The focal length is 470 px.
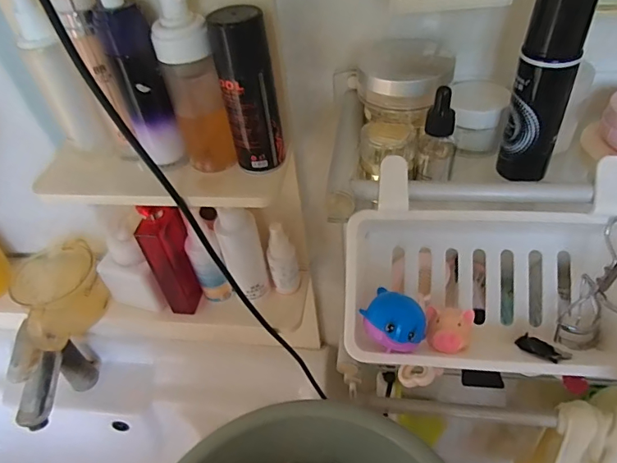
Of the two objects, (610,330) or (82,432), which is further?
(82,432)

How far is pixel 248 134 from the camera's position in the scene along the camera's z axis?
0.407 m

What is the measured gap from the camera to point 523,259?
14.34 inches

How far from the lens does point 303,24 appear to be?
39.6 cm

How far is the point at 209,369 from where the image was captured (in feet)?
2.698

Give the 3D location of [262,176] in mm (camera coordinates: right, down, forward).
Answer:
(-43, -51, 433)

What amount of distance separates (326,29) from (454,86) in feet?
0.404

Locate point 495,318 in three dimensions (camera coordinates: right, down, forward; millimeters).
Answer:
(147, 68, 364)

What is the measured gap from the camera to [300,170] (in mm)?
492

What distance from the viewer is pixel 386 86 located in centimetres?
36.2

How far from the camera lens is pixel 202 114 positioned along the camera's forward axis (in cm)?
40.7

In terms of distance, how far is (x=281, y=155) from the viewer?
43.0cm

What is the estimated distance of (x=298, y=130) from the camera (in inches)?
18.24

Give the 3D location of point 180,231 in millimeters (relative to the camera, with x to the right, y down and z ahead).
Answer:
(-140, 0, 515)

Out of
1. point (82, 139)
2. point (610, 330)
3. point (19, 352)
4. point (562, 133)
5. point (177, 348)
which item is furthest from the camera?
point (177, 348)

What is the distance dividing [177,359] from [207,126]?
0.526 metres

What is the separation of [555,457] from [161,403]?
0.613 meters

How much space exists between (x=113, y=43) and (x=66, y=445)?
73.7cm

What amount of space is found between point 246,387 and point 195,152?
0.528 metres

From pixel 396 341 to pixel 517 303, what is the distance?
0.115 meters

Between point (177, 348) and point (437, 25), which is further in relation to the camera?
point (177, 348)

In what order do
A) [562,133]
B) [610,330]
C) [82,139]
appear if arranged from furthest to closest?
[82,139]
[562,133]
[610,330]
